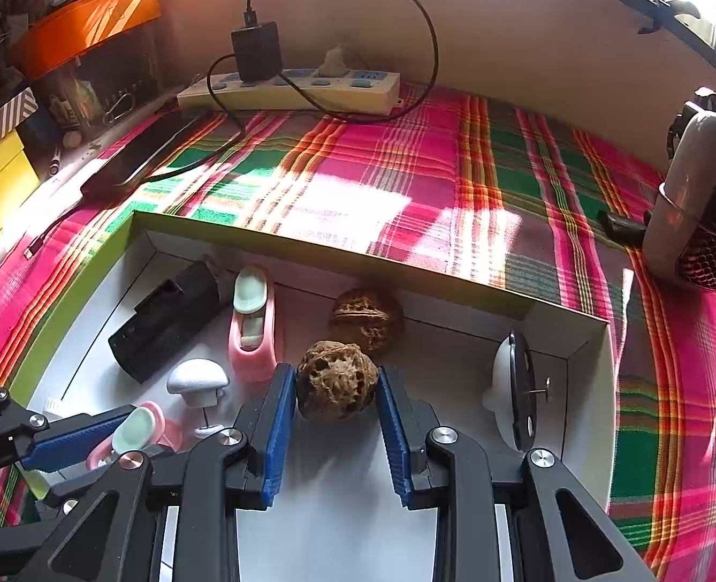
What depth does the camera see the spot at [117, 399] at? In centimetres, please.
12.0 cm
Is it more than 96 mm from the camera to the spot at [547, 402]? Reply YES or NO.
YES
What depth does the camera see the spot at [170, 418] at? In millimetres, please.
118 mm
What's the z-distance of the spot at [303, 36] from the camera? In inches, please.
13.1 in
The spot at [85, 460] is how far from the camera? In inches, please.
3.3 in
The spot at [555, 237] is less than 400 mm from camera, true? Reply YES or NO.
YES
